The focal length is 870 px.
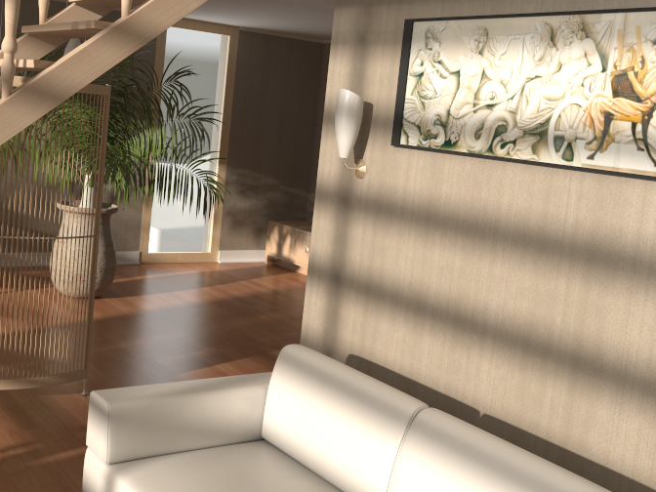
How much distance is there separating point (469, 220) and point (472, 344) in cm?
43

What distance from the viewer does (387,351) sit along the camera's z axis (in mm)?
3441

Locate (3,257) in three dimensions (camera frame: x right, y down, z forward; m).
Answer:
(-2.87, 0.10, 7.53)

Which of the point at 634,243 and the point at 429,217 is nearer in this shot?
the point at 634,243

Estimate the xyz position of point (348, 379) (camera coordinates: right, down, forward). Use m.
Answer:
(0.07, 0.45, 2.96)

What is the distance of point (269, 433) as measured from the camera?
10.4ft

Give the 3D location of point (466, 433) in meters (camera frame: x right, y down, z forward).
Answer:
(0.39, 0.54, 2.55)

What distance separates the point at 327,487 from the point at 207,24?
20.7ft

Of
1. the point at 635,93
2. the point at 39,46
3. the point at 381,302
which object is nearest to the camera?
the point at 635,93

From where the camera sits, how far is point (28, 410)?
4284 mm

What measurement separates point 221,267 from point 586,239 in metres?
6.18

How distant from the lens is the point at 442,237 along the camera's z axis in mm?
3192

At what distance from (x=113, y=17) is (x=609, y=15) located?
19.7 feet

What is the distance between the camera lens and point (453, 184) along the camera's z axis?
3.15 metres

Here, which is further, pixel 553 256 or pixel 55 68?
pixel 55 68

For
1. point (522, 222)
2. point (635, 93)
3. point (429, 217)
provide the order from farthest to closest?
point (429, 217), point (522, 222), point (635, 93)

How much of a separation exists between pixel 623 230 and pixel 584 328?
1.08 feet

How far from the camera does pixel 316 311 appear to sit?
380 cm

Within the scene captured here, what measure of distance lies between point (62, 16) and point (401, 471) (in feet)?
8.45

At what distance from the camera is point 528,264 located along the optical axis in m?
2.89

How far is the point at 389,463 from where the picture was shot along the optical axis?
2.70 meters

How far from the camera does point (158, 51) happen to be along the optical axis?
8066mm
